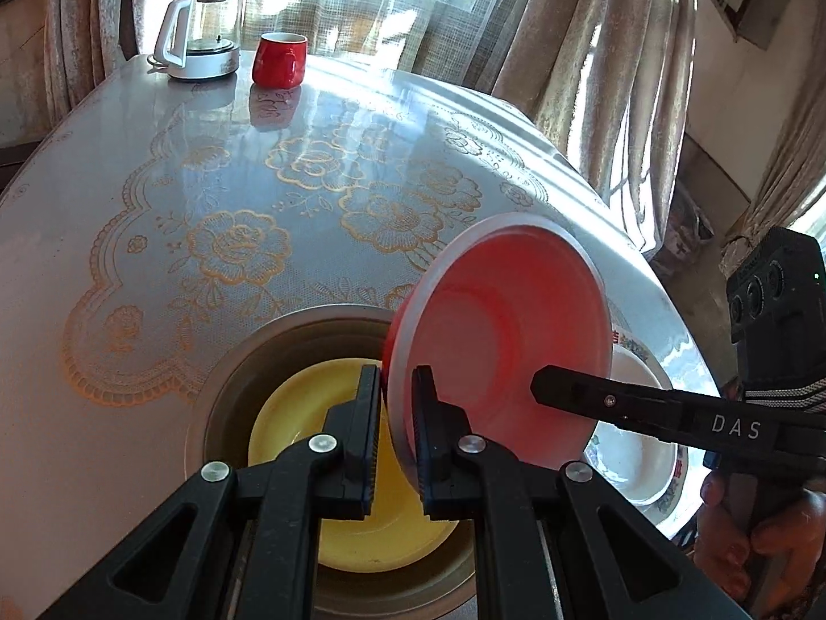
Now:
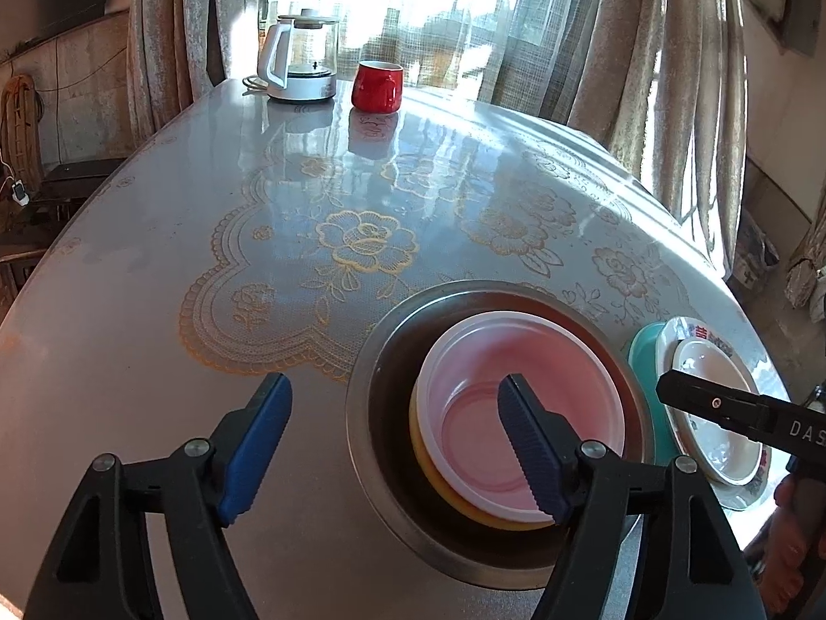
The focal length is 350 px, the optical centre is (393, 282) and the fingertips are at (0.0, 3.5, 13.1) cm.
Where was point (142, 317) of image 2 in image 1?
[32, 349]
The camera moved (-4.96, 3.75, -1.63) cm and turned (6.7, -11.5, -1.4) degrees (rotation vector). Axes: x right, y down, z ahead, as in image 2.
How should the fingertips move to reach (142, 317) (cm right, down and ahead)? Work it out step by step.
Same point in image 1: (32, 349)
Lens distortion: too large to triangulate
Depth ≈ 21.0 cm
Right of the camera ≈ -18.7 cm
Down from the camera ≈ 2.6 cm
From the fingertips = (right, down, depth) - fingertips = (-18.7, 2.6, 21.0) - (0.0, 3.5, 13.1) = (-18.7, -0.9, 7.9) cm
If I closed now, would that point be between the fingertips? no
